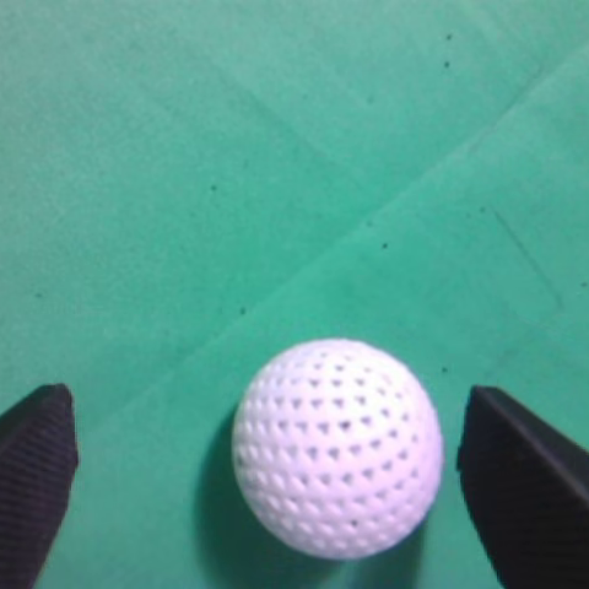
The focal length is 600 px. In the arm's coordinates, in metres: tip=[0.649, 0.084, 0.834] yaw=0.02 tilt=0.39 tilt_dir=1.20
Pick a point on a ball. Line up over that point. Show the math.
Ball: at (338, 449)
Going straight down, the gripper lands at: (272, 432)
Error right in the image: about 0.006 m
Error up in the image: about 0.004 m
Image right, in the arm's axes = (cos(yaw), sin(yaw)) = (cos(0.02), sin(0.02)) = (1.000, 0.020)
Image up, in the arm's axes = (-sin(yaw), cos(yaw)) = (-0.020, 1.000)
Move = error right * image right + error up * image up = 0.006 * (1.000, 0.020) + 0.004 * (-0.020, 1.000) = (0.006, 0.004) m
New position = tip + move = (0.649, 0.084) + (0.006, 0.004) = (0.655, 0.088) m
Distance to move = sqrt(0.006^2 + 0.004^2) = 0.007 m
Already lined up (within 0.02 m)? 0.007 < 0.02, so yes
